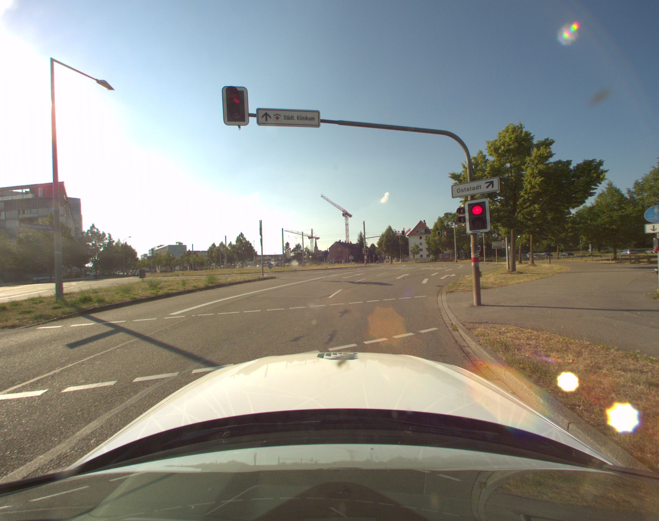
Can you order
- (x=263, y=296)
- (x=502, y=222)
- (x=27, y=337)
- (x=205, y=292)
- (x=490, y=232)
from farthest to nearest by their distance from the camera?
(x=490, y=232)
(x=502, y=222)
(x=205, y=292)
(x=263, y=296)
(x=27, y=337)

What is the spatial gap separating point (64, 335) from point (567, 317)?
11208mm

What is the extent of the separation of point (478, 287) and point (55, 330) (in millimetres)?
14113

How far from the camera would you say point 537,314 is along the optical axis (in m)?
5.93

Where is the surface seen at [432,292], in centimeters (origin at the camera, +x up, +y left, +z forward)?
(-144, -424, 1063)

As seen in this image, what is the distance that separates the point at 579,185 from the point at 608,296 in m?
8.34

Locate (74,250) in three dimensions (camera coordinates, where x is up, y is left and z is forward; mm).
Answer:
(1720, 52657, 50040)

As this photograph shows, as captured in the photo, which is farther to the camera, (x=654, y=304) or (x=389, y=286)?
(x=389, y=286)

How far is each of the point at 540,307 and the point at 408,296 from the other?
4096 mm

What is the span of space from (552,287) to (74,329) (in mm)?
15507

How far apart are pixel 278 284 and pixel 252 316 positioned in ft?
30.3

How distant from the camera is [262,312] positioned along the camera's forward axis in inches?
287

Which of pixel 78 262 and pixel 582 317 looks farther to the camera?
pixel 78 262

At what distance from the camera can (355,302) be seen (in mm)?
8741

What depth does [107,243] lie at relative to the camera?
58096 millimetres

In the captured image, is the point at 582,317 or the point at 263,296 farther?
the point at 263,296

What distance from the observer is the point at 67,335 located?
18.0 feet

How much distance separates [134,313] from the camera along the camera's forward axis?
7861 millimetres

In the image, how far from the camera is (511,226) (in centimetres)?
1583

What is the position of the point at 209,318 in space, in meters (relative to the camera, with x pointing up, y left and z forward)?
(-1.60, 3.42, 6.77)

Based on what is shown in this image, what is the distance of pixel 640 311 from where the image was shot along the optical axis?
18.3ft

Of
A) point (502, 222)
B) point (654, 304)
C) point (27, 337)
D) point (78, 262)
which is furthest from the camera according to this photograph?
point (78, 262)

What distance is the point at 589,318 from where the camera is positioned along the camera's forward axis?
5.29 metres
